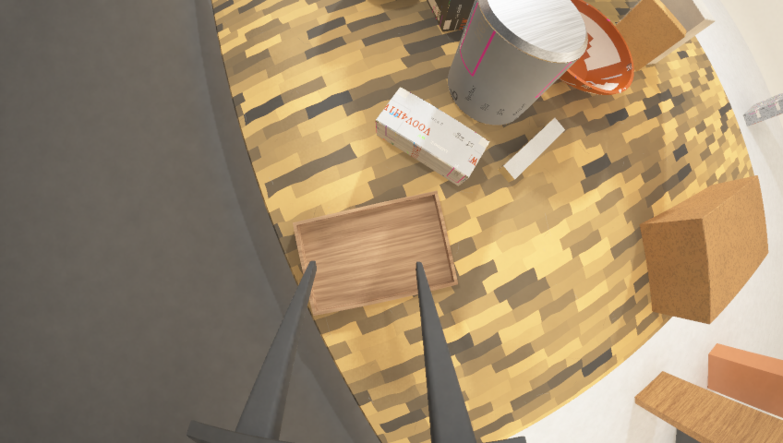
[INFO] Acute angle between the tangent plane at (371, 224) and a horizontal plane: 0°
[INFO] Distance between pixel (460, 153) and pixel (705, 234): 22 cm
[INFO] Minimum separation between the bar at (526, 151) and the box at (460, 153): 2 cm
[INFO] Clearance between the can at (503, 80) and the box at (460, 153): 2 cm
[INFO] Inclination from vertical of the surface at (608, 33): 25°
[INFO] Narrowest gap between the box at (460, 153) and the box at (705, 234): 19 cm
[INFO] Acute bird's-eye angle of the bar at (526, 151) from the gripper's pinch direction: 41°
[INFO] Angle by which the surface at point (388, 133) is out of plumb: 1°
